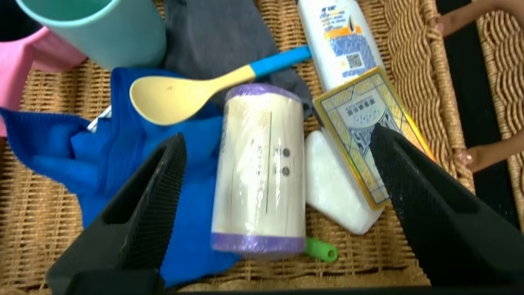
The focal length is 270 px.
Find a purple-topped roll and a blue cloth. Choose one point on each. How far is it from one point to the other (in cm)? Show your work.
Purple-topped roll: pixel (259, 211), depth ≈ 16.9 cm
Blue cloth: pixel (90, 160), depth ≈ 18.4 cm
Offset in the image plane ≈ 12.2 cm
Depth offset = 18.4 - 16.9 = 1.5 cm
Straight-line distance = sqrt(offset in the image plane^2 + depth offset^2) = sqrt(12.2^2 + 1.5^2) = 12.3 cm
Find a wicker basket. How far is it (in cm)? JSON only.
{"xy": [41, 228], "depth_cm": 21.4}
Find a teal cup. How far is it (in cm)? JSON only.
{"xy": [113, 29], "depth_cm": 17.5}
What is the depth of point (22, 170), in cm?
22.2
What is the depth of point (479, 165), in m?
0.178
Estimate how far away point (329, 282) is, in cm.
21.0
